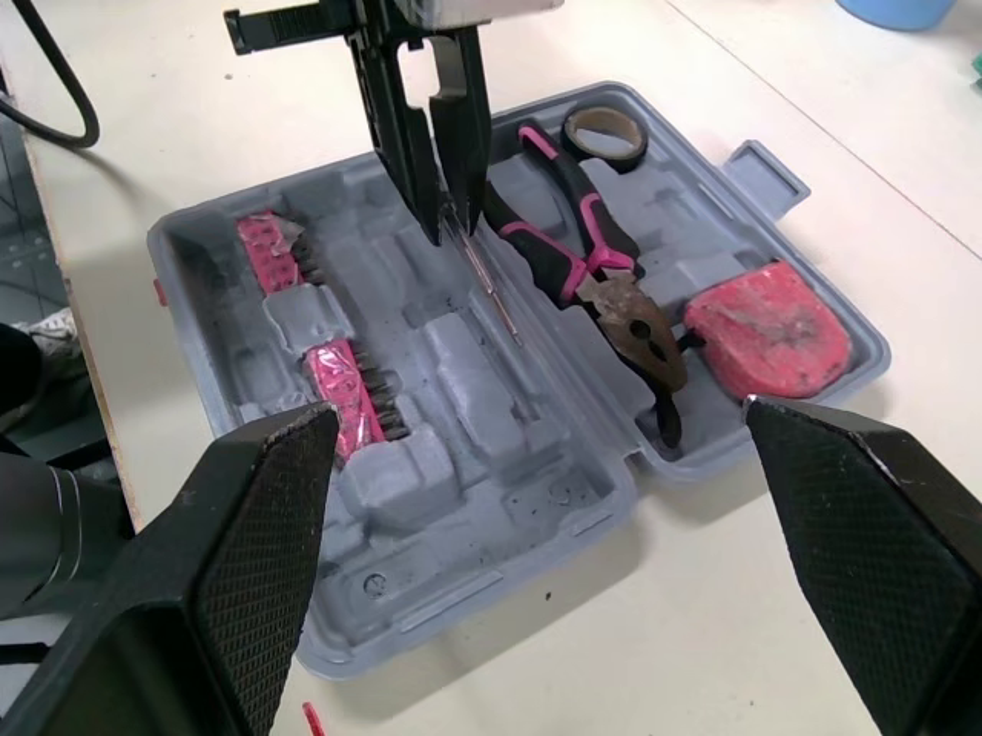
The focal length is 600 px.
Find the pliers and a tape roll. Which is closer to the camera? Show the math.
Pliers: pixel (599, 282), depth ≈ 26.1 cm
Tape roll: pixel (608, 123), depth ≈ 30.9 cm
Comparison: 26.1 < 30.9
Answer: pliers
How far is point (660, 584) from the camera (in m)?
0.20
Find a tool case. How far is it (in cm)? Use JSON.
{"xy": [510, 476], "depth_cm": 21.6}
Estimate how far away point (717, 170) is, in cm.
28.2
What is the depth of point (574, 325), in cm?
24.4
